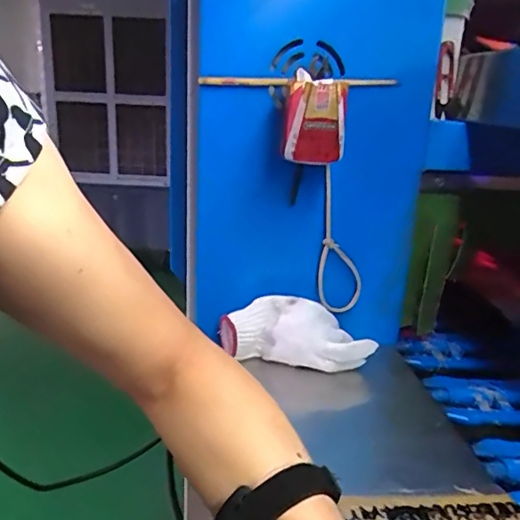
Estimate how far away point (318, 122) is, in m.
0.55
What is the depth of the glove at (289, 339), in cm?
64.5
